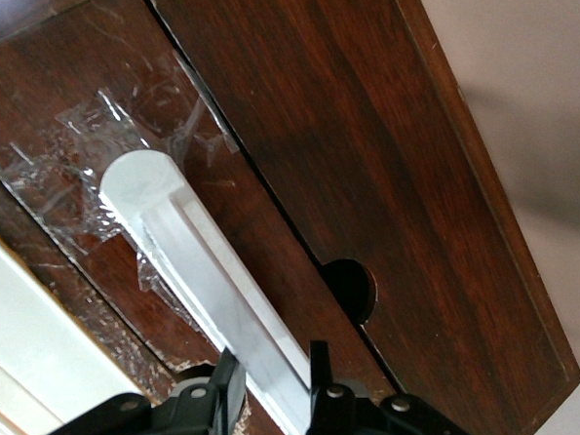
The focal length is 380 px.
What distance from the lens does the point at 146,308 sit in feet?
0.56

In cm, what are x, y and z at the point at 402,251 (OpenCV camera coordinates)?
(6.5, 2.0, 21.9)

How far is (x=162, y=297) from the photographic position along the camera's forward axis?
0.561ft

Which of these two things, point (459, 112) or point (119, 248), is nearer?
point (119, 248)

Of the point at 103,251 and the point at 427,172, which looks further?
the point at 427,172

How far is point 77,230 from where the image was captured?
0.499 feet

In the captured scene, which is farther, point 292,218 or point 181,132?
point 292,218

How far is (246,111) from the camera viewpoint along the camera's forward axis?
17.5 cm

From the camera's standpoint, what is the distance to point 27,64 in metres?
0.14

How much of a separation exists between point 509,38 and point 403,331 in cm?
16.3

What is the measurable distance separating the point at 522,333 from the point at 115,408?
0.26 meters

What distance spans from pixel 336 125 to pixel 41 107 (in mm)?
128

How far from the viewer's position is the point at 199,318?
15.8 cm

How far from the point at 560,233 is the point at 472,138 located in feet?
0.25

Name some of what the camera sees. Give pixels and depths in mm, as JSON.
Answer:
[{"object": "long white bar handle", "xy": [181, 234], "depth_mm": 137}]

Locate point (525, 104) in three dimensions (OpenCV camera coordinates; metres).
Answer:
(0.117, -0.056, 0.183)

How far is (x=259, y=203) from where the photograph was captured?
0.602ft

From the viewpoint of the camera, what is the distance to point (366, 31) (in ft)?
0.63
